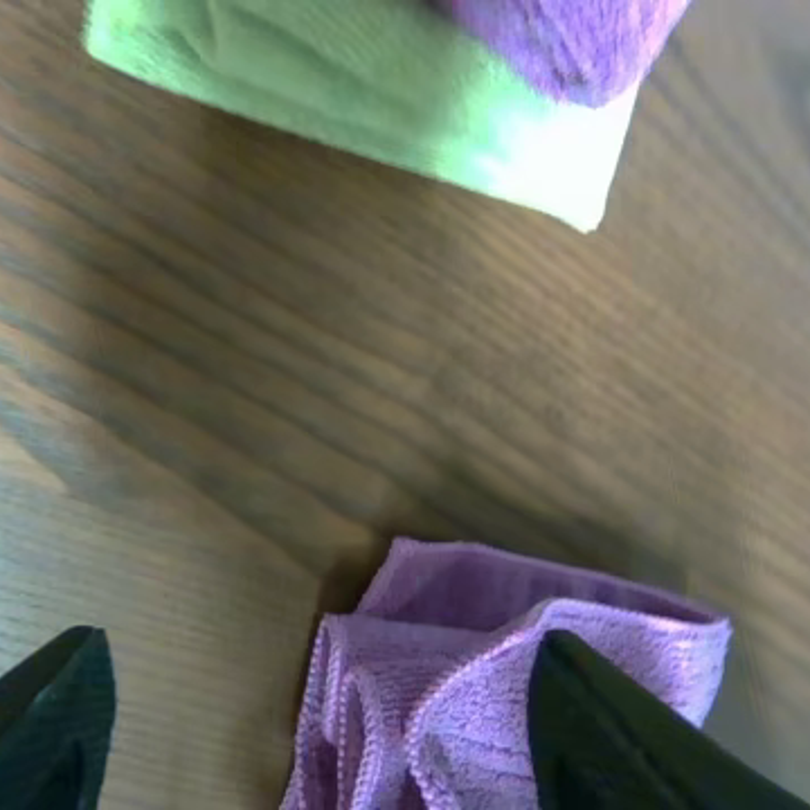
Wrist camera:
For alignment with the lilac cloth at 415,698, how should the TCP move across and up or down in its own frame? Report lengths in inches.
1.1 to the right; 3.2 down

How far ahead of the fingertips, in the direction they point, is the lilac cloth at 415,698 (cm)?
6.7

